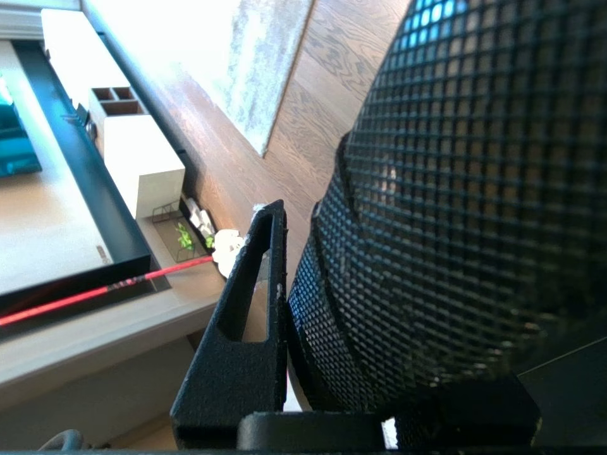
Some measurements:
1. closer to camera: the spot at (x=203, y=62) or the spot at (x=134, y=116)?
spot at (x=203, y=62)
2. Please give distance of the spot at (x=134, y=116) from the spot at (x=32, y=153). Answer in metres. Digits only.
0.78
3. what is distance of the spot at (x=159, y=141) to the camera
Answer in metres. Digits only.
2.86
